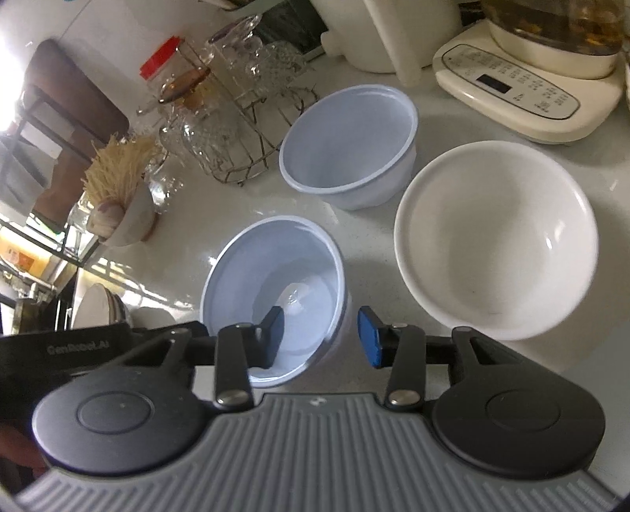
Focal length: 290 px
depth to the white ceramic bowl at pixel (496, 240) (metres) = 0.173
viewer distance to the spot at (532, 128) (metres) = 0.157
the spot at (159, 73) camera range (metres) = 0.354
